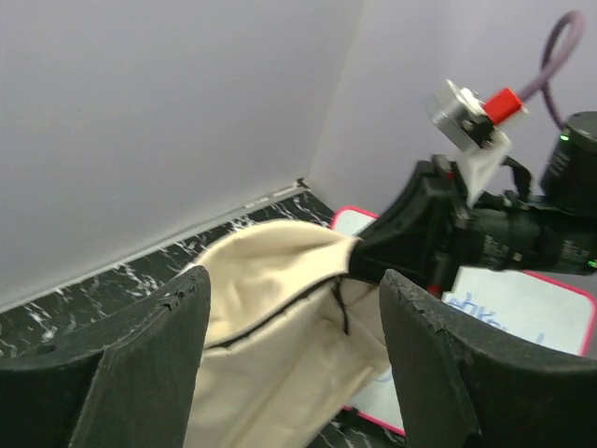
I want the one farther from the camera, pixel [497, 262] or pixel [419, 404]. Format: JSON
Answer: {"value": "pixel [497, 262]"}
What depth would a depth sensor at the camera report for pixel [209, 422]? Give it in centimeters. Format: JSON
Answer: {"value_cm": 27.4}
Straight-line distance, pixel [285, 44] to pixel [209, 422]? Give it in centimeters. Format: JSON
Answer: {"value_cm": 69.0}
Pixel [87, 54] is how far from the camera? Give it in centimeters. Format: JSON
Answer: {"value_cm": 52.9}
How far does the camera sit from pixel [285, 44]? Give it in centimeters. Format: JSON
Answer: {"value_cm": 77.0}
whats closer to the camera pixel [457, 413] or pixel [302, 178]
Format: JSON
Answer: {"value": "pixel [457, 413]"}
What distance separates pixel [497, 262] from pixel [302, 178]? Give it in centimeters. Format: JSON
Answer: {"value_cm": 83.4}
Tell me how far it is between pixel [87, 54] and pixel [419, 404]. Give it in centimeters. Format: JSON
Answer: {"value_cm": 59.4}
